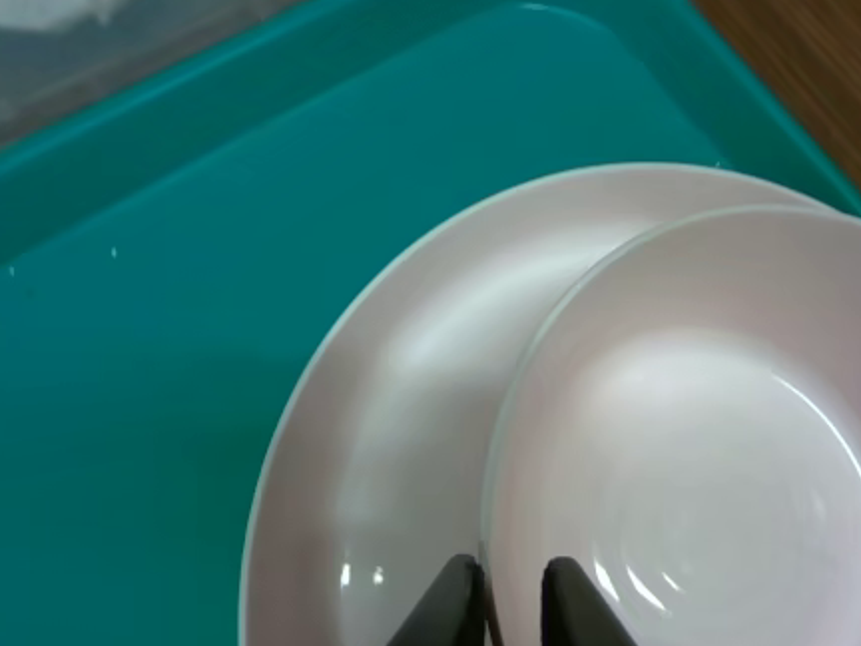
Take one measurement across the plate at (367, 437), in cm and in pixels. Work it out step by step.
Physical size ≈ 13.5 cm
Edge pixels: (239, 608), (670, 166)
Apparent size = √((670 - 239)² + (608 - 166)²) = 617 px
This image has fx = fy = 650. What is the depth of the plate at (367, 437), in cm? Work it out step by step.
Distance from the camera = focal length × physical size / apparent size = 650 × 13.5 / 617 = 14.2 cm
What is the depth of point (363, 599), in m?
0.132
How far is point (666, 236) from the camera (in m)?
0.125
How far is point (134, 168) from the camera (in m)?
0.156
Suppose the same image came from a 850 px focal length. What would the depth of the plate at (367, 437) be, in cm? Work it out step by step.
Distance from the camera = focal length × physical size / apparent size = 850 × 13.5 / 617 = 18.6 cm
